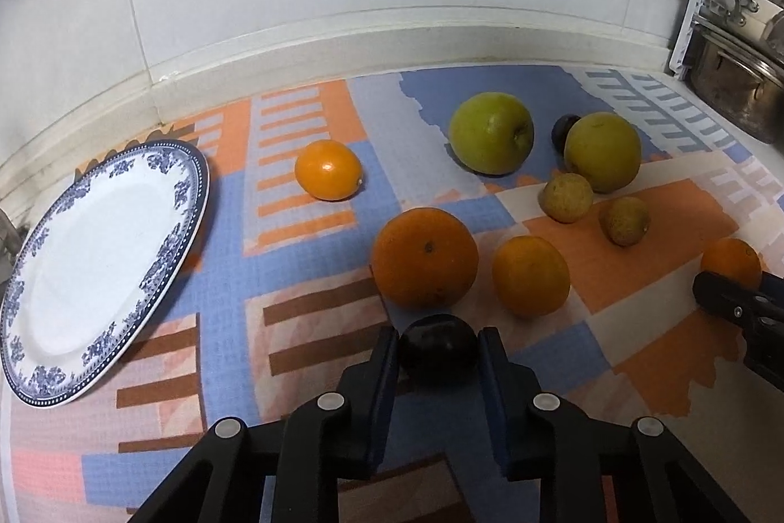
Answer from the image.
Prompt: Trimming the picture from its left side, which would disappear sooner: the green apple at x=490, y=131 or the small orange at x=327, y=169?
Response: the small orange

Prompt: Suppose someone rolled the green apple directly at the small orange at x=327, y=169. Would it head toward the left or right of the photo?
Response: left

